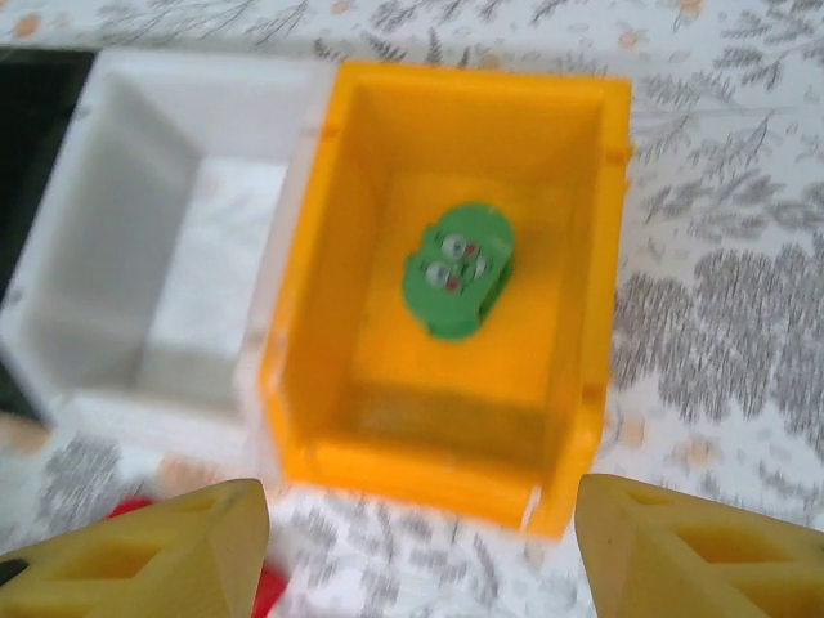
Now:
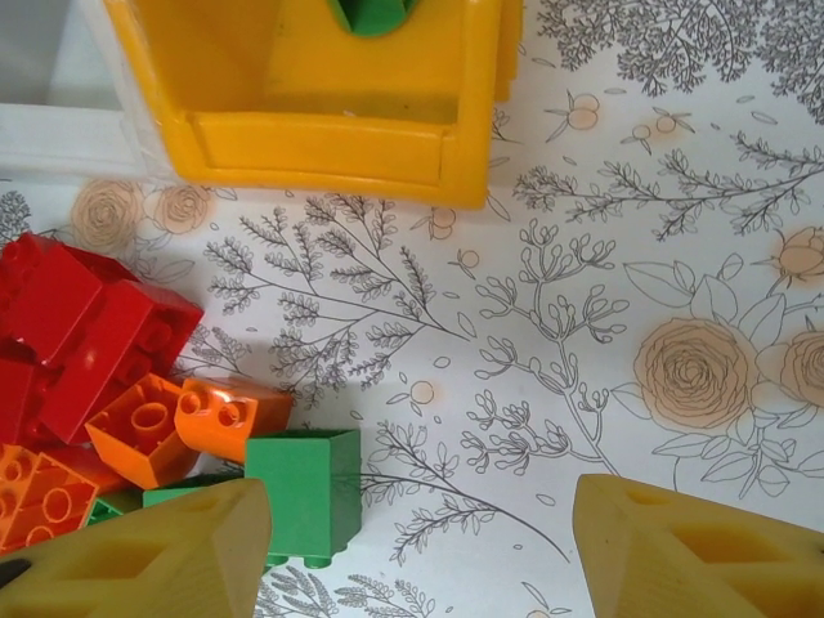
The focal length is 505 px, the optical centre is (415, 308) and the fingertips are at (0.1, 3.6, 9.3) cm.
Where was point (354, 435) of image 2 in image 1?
out of view
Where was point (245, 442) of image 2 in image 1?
out of view
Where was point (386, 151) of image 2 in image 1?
[479, 495]
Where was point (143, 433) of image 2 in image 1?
out of view
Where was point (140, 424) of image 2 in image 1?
out of view
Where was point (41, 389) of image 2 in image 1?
out of view
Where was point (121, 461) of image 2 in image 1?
out of view
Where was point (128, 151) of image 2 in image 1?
[239, 453]
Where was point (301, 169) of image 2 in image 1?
[396, 487]
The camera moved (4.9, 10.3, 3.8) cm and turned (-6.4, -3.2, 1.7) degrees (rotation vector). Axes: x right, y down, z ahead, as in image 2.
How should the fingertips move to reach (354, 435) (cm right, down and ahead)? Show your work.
In image 1: out of view, so can't triangulate
Depth by eye ≈ 19.1 cm
Right of the camera = (x − centre x) × depth / focal length = (354 − 415) × 19.1 / 505 = -2.3 cm
Down from the camera = (y − centre y) × depth / focal length = (435 − 308) × 19.1 / 505 = 4.8 cm
Offset = (right, down, depth) − fingertips = (-2.3, 4.8, 19.1) − (0.1, 3.6, 9.3) = (-2.4, 1.2, 9.8) cm
Between the fingers? no
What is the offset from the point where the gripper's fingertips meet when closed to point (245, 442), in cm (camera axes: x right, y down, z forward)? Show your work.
In image 1: out of view, so can't triangulate
Depth by eye ≈ 17.2 cm
Right of the camera = (x − centre x) × depth / focal length = (245 − 415) × 17.2 / 505 = -5.8 cm
Down from the camera = (y − centre y) × depth / focal length = (442 − 308) × 17.2 / 505 = 4.6 cm
Offset = (right, down, depth) − fingertips = (-5.8, 4.6, 17.2) − (0.1, 3.6, 9.3) = (-5.9, 1.0, 7.9) cm
Between the fingers? no
